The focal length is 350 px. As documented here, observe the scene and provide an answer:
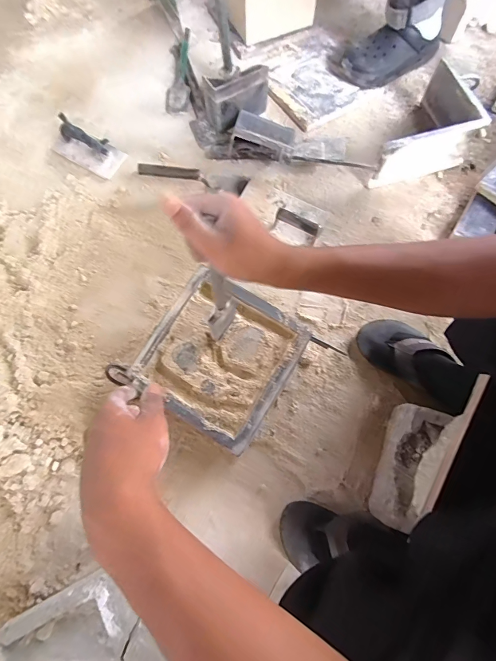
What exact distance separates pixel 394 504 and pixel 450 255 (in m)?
0.40

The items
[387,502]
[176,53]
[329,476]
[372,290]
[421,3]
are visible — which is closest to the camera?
[372,290]

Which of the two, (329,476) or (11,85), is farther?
(11,85)

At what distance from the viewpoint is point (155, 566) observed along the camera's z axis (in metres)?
0.21

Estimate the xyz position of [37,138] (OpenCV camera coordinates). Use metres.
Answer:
(-0.532, -0.486, 0.878)

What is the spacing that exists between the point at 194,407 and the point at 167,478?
169mm

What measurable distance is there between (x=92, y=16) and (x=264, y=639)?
141.7 centimetres

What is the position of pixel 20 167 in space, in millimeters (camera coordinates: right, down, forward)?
(-571, -408, 872)

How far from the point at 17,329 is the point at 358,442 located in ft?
2.40

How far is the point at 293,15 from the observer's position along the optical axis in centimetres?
89.6

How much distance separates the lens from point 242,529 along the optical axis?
63.1 centimetres

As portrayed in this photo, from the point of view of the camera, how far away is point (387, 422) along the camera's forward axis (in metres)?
0.66

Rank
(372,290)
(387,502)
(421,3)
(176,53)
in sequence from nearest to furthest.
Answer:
(372,290) → (387,502) → (421,3) → (176,53)

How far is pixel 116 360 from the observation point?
0.71 meters

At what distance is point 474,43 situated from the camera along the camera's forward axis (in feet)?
2.98

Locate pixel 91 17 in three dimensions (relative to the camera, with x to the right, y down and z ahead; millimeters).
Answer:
(-448, -897, 995)

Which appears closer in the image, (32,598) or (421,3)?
(32,598)

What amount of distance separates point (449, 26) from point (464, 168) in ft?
1.30

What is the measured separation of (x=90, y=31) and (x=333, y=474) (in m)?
1.31

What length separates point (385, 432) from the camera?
25.74 inches

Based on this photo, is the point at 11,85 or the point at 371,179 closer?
the point at 371,179

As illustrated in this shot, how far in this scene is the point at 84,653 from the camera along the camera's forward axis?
50.9cm

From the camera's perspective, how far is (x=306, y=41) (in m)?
0.92
